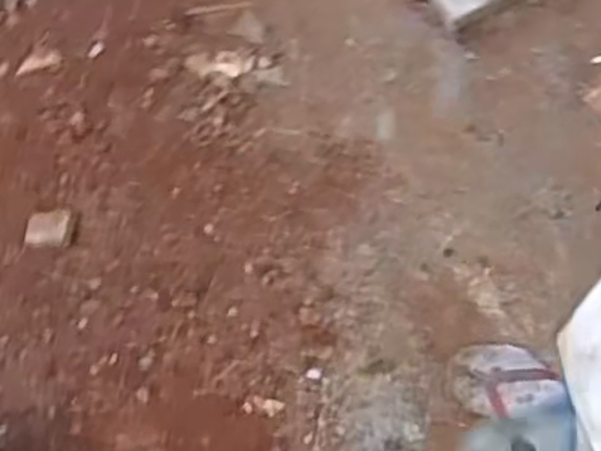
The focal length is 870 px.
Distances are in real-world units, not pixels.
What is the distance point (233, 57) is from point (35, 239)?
434mm

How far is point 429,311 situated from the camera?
1.37m

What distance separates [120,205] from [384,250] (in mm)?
428

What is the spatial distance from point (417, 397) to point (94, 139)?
668 mm

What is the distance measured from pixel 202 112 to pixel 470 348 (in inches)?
22.76

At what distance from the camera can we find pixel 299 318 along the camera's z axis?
4.515 feet

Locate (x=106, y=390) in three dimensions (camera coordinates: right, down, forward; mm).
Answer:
(-281, 239, 1372)

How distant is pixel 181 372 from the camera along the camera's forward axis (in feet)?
4.50

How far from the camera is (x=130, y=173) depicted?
1.44 metres

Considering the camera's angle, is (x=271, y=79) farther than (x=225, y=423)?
Yes

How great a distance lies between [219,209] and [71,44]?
1.390ft

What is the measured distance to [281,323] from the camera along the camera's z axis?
4.515 feet

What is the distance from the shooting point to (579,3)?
1475 millimetres

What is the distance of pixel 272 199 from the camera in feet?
4.68

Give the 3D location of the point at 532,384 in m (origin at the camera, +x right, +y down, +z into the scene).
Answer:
(0.341, 0.231, 1.279)

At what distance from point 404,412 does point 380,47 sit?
61.4cm

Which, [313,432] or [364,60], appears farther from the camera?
[364,60]

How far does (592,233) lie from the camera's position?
1.39 m

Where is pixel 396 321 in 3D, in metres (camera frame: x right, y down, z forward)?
(0.151, 0.147, 1.366)

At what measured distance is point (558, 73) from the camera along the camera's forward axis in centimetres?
146.3

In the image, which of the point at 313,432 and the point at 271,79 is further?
the point at 271,79
